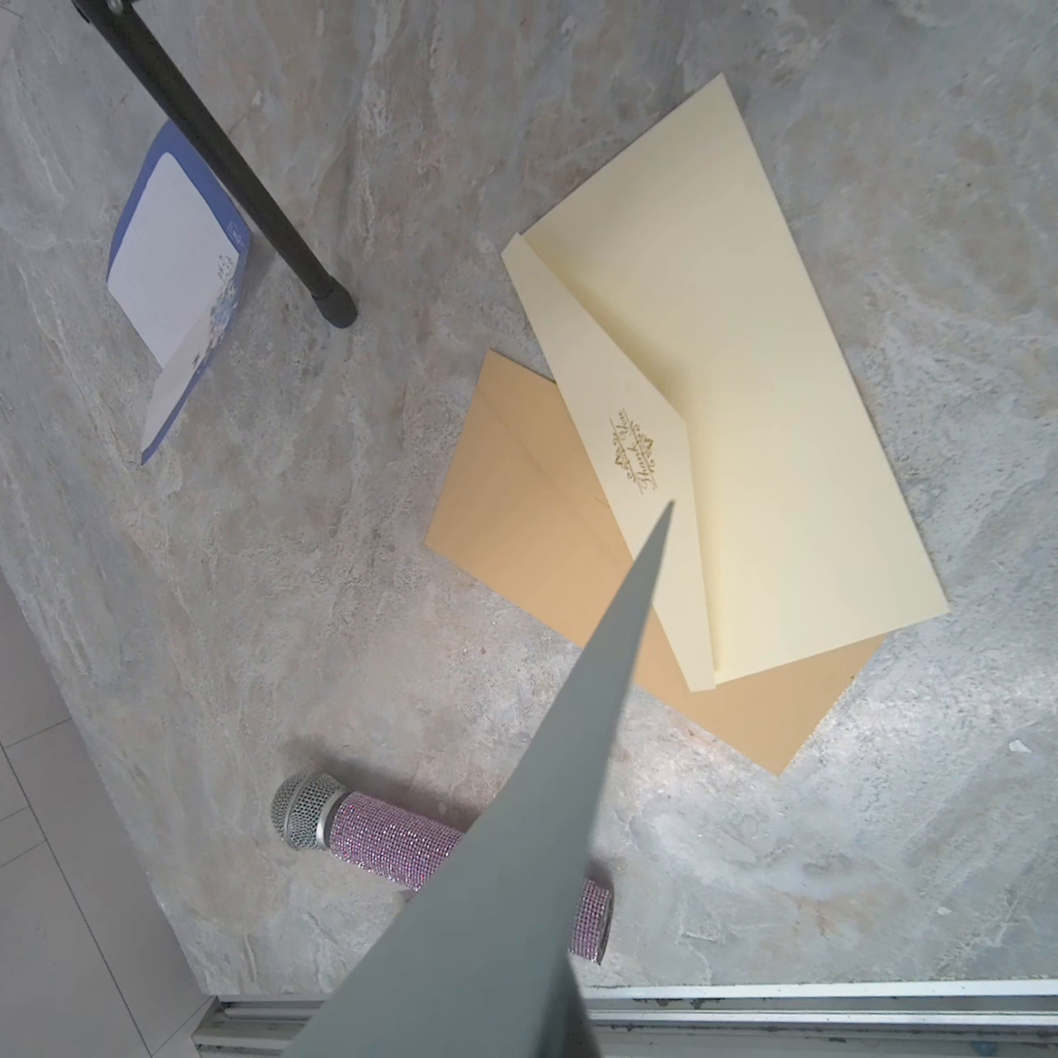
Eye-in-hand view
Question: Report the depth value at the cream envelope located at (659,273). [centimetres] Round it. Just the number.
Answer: 26

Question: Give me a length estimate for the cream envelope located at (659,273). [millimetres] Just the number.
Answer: 225

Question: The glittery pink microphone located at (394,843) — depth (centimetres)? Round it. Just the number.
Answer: 38

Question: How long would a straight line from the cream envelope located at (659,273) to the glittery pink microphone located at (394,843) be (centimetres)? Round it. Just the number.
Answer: 34

